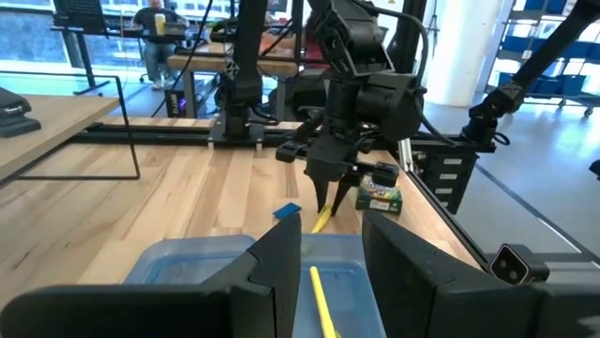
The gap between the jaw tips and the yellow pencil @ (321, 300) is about 9.8 inches.
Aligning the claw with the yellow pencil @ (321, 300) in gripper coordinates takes 0.3 inches to the right and 7.4 inches down.
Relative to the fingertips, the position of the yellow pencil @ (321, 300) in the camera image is lower.
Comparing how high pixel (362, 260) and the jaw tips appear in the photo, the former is lower.
